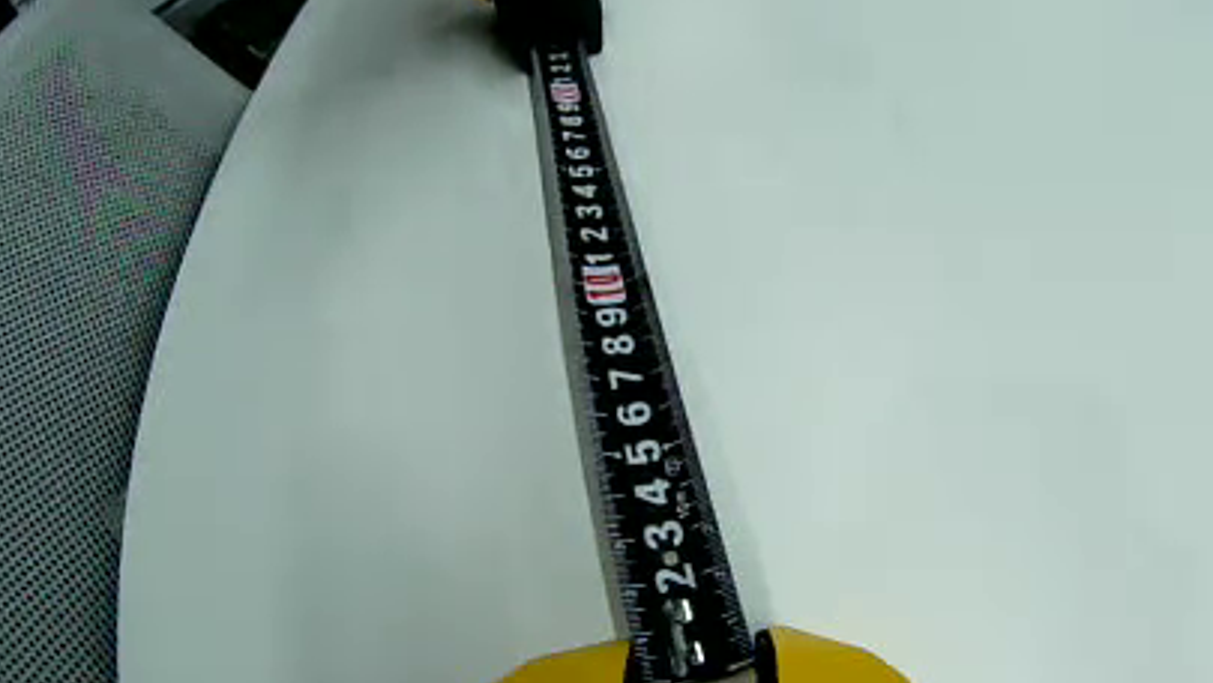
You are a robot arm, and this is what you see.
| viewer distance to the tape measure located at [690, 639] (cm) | 11.4 |
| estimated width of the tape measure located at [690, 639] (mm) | 24 |
